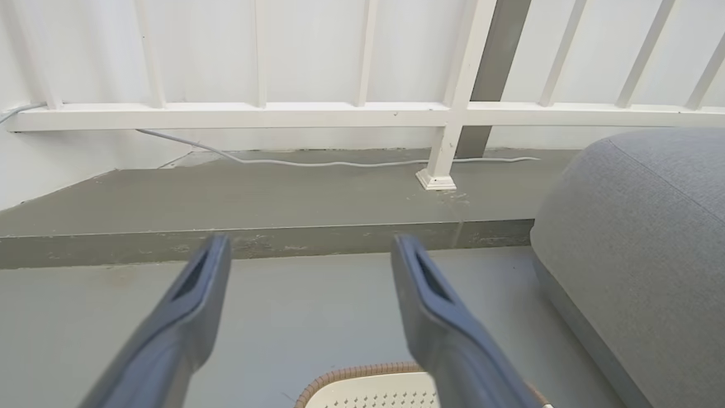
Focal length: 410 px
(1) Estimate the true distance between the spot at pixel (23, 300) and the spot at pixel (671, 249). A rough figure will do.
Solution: 95 cm
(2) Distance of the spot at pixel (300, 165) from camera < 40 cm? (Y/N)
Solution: N
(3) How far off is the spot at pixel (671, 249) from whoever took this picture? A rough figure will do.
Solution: 51 cm
